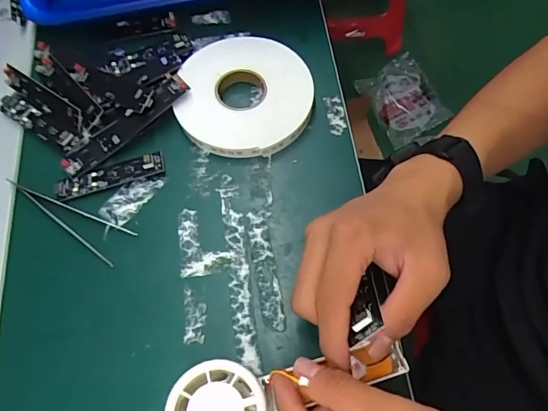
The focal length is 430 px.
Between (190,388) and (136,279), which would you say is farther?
(136,279)

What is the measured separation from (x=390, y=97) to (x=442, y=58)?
1.901 feet

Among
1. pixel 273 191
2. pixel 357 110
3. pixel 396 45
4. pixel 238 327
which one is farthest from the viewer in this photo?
pixel 396 45

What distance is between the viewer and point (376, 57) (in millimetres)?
1393

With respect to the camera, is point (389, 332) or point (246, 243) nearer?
point (389, 332)

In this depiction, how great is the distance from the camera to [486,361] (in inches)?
17.61

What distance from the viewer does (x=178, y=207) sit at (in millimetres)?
367

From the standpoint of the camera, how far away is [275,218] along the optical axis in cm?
35.9

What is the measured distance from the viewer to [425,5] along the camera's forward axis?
4.934 ft

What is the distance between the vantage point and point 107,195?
37.3cm

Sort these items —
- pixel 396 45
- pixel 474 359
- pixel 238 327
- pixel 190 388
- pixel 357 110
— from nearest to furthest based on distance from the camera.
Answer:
pixel 190 388, pixel 238 327, pixel 474 359, pixel 357 110, pixel 396 45

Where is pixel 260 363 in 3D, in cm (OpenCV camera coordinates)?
(-0.9, 11.4, 31.3)

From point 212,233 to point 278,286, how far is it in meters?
0.07

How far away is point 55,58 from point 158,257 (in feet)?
0.74

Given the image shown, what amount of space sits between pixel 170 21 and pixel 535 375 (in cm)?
51.0

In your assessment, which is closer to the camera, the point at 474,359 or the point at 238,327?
the point at 238,327

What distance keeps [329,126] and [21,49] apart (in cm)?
32.5

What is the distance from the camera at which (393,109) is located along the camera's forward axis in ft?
4.25

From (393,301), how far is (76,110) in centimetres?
31.0

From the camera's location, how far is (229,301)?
1.091 feet

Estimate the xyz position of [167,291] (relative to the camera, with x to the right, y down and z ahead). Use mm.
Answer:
(-83, 67, 338)

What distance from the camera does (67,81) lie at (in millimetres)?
409

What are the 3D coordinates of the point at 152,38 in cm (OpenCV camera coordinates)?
(-12.1, -16.5, 43.3)
